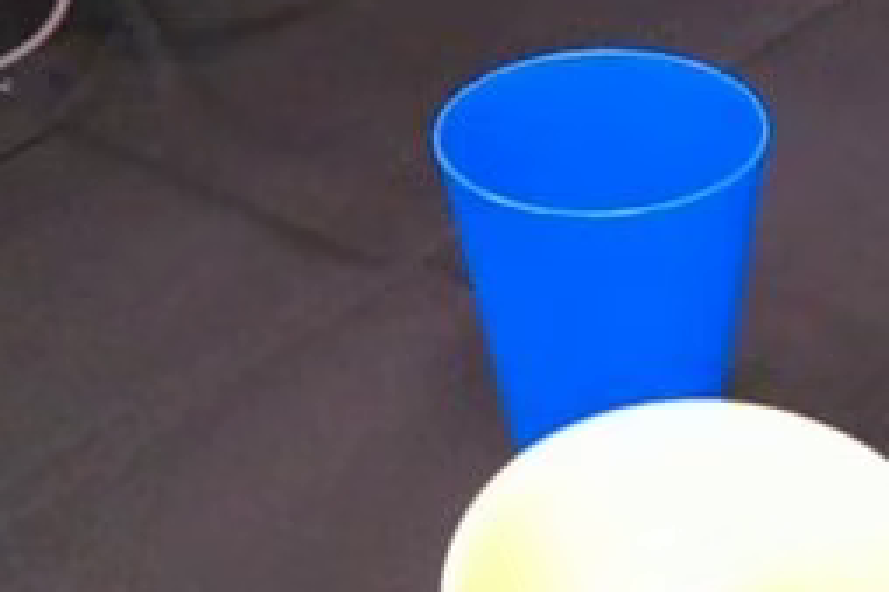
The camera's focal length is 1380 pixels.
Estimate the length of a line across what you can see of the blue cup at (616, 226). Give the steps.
True span ≈ 5.9 cm
Edge pixels: (462, 268), (759, 189)
Span in the image = √((759 − 462)² + (268 − 189)²) = 307 px
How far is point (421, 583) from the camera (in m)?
0.28
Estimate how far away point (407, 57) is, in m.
0.47
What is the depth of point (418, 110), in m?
0.44
